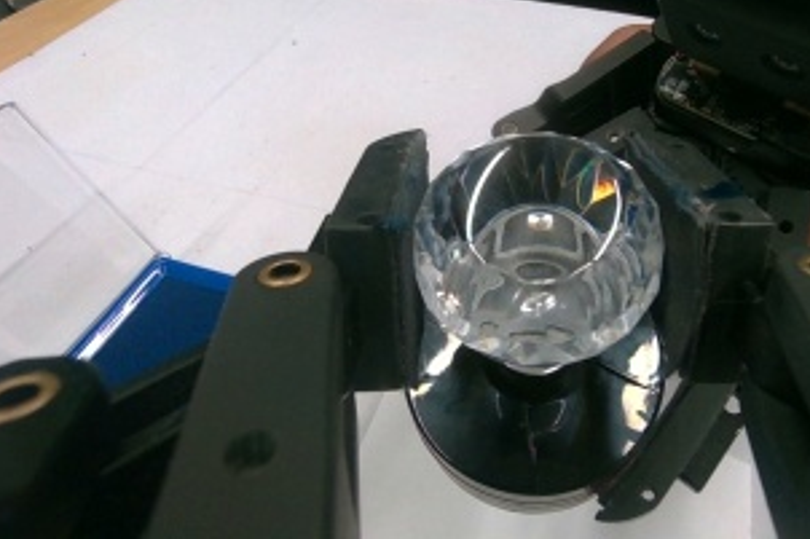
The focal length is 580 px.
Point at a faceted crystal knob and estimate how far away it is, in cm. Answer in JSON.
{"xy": [537, 229], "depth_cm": 10.1}
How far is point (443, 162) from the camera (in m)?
0.34
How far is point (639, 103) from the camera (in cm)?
17.5
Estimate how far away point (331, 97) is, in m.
0.39
